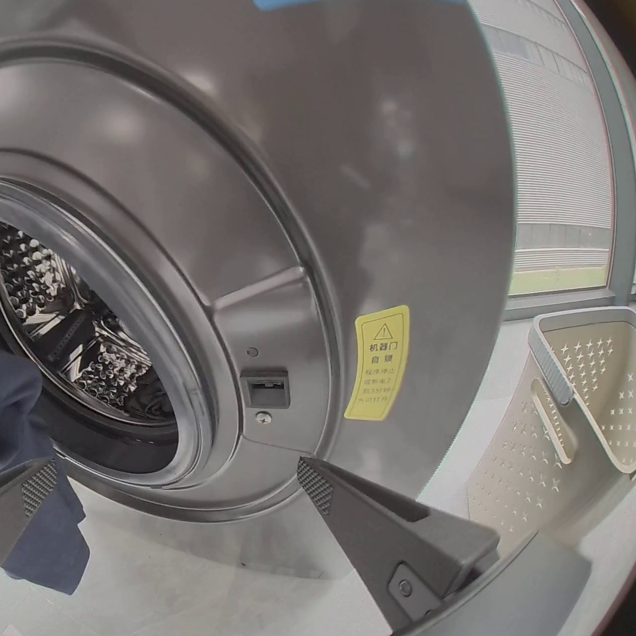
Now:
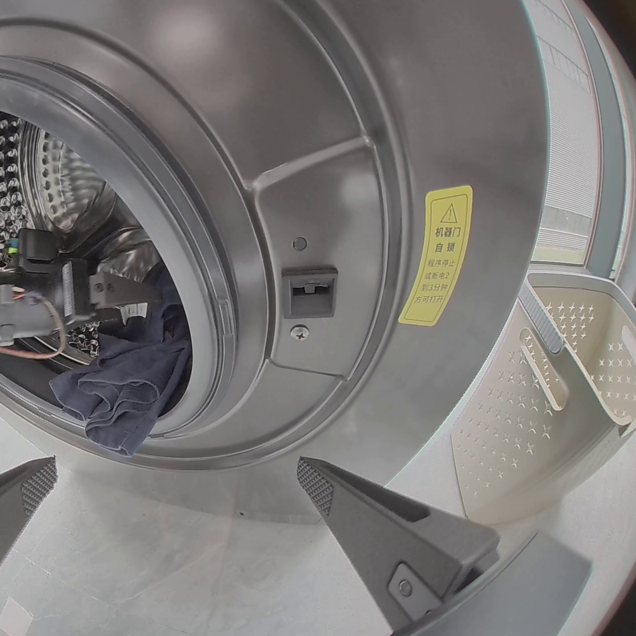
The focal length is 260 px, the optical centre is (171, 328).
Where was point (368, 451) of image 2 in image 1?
hidden
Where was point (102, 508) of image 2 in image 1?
[110, 547]
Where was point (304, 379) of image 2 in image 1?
[275, 453]
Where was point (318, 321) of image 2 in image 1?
[277, 410]
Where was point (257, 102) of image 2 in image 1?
[207, 242]
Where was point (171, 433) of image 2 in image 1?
[168, 485]
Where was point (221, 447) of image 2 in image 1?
[214, 501]
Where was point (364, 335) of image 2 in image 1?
[320, 423]
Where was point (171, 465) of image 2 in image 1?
[172, 513]
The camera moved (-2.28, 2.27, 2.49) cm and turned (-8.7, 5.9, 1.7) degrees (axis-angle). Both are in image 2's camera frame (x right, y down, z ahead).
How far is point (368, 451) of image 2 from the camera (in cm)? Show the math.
Same point in image 1: hidden, so can't triangulate
Depth by eye ≈ 14.6 cm
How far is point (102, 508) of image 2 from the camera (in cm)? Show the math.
Same point in image 1: (110, 547)
Lens distortion: too large to triangulate
Depth by eye ≈ 47.8 cm
